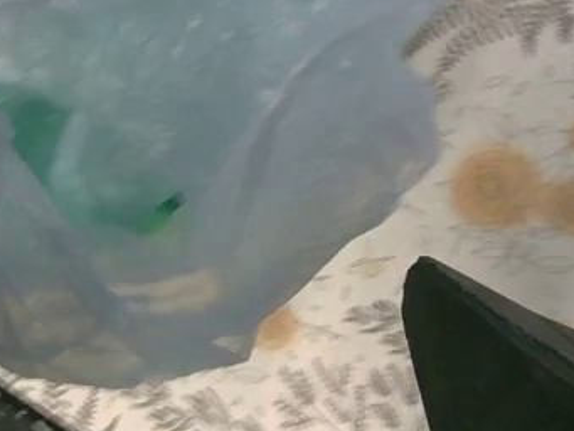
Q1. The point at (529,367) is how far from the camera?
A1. 97 mm

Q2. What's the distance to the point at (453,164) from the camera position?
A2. 405 mm

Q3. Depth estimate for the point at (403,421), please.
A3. 399 mm

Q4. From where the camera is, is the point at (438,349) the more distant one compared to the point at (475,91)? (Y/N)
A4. N

